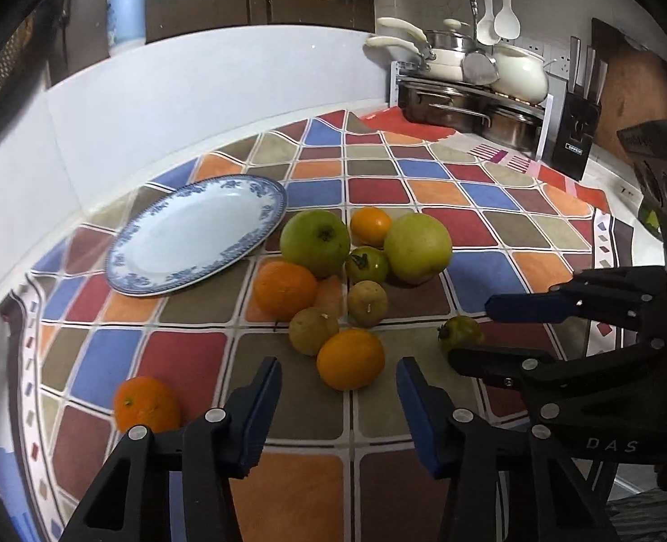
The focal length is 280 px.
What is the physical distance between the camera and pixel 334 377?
13.0 centimetres

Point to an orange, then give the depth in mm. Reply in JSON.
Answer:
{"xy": [350, 358], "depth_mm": 130}

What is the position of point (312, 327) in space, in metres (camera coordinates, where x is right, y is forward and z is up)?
(-0.011, 0.148, -0.030)

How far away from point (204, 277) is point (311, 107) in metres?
0.459

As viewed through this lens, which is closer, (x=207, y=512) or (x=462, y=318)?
(x=207, y=512)

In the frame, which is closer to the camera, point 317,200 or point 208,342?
point 208,342

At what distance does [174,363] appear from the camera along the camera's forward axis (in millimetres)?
157

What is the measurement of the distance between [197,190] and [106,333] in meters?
0.230

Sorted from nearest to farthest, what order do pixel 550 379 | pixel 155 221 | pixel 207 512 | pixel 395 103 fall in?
pixel 207 512
pixel 550 379
pixel 155 221
pixel 395 103

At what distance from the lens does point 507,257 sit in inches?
8.79

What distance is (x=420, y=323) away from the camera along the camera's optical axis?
0.574ft

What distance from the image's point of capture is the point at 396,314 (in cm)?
18.2

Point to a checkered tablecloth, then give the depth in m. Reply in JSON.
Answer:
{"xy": [491, 275], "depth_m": 0.206}

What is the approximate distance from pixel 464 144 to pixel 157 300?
59.8 centimetres

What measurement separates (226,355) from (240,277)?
72 millimetres

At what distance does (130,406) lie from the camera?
0.100 metres

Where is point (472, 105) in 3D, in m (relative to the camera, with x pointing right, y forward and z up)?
(0.336, 0.532, 0.415)

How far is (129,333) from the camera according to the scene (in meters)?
0.175

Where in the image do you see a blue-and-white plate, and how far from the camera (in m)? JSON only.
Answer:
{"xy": [270, 221], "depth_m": 0.251}

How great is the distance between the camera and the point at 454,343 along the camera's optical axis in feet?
0.457
